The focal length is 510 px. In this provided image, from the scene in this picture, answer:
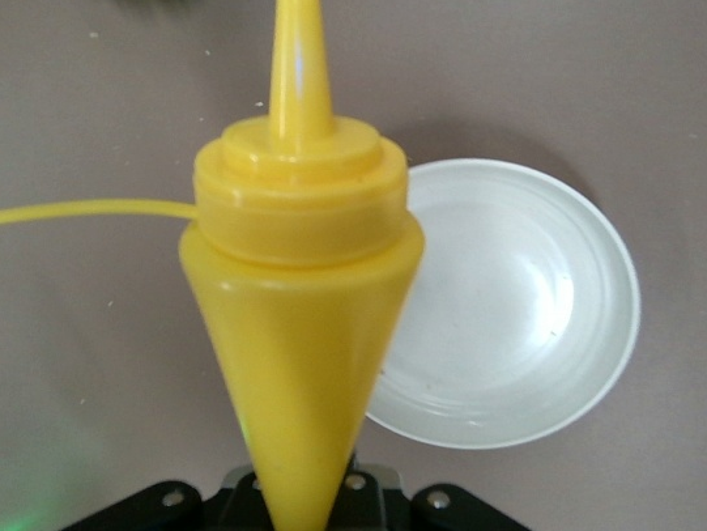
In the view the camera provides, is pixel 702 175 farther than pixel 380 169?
Yes

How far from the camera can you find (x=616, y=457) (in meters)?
0.361

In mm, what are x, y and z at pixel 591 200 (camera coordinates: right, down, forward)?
(136, -37, 287)

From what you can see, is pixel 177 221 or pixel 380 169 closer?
pixel 380 169

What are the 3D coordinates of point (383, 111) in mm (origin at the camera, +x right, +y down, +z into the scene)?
(17, -87, 285)

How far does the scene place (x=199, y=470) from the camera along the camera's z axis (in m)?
0.439

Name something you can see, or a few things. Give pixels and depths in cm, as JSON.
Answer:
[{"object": "beige-white plate", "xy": [524, 313], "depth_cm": 31.8}, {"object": "yellow squeeze bottle", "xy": [295, 325], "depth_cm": 8.1}]

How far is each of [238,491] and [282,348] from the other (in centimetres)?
5.2

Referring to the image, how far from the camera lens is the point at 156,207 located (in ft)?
1.098

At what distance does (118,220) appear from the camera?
1.136ft

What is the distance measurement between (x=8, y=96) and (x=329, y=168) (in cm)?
32.8

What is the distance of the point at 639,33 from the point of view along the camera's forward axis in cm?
24.9

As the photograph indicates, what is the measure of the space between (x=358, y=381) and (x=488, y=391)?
0.274 meters

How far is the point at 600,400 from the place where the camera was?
0.343 m

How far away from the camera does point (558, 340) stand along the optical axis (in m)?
0.320

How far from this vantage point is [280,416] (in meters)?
0.089

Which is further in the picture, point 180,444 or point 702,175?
point 180,444
